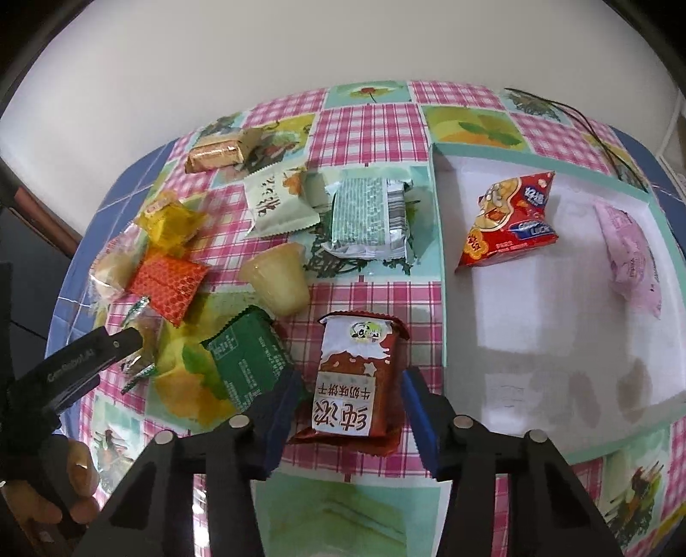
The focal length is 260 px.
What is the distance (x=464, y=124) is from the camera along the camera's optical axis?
220 mm

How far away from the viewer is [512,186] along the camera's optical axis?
4.93 inches

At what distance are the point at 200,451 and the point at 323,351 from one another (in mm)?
83

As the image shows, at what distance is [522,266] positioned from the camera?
0.155 metres

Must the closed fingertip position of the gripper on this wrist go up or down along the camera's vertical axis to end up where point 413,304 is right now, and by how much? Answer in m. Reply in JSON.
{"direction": "up", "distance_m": 0.035}

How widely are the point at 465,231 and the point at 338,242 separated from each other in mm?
92

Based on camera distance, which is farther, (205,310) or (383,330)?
(205,310)

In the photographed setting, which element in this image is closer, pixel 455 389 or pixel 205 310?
pixel 455 389

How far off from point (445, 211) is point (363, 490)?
197 millimetres

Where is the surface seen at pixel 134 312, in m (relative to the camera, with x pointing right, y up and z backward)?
(-0.204, -0.010, -0.191)

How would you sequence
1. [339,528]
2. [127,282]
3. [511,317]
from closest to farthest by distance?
[339,528]
[511,317]
[127,282]

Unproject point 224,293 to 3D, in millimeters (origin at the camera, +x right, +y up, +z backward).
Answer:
(-99, 6, -195)

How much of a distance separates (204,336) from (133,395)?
0.108m

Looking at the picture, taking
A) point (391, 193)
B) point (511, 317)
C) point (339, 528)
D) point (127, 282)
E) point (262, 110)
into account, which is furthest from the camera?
point (262, 110)

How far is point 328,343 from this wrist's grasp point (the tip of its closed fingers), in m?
0.020

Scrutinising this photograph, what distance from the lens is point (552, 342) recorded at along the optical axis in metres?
0.132

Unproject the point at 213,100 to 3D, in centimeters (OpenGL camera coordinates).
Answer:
(-24.0, 35.9, -32.1)

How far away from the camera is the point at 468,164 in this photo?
0.616 feet

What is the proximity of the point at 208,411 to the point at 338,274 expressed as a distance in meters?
0.137

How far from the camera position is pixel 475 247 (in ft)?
0.485

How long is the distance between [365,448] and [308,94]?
0.431 meters

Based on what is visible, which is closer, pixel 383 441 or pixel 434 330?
pixel 383 441

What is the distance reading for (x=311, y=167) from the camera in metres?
0.232

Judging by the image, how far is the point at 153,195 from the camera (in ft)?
0.981

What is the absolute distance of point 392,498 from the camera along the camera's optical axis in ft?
0.391

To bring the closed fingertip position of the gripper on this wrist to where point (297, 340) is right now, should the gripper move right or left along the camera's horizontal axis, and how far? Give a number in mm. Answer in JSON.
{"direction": "left", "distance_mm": 34}

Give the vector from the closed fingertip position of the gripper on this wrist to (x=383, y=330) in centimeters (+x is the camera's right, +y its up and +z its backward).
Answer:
(1.7, 2.2, -0.6)
